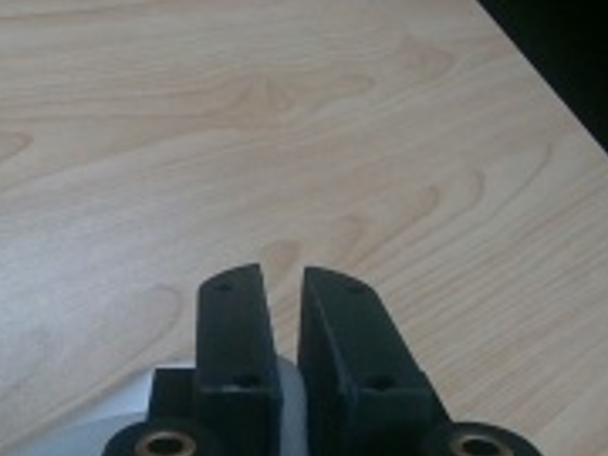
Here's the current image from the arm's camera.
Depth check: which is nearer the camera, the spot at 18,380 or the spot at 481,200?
the spot at 18,380

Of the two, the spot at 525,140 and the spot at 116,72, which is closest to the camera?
the spot at 116,72

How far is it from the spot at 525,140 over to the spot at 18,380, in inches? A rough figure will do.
11 inches

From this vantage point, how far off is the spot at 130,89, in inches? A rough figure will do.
10 inches

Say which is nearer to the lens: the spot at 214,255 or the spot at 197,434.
the spot at 197,434

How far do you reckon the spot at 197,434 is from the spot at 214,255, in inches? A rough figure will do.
6 inches

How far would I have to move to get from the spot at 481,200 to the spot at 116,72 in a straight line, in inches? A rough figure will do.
6 inches

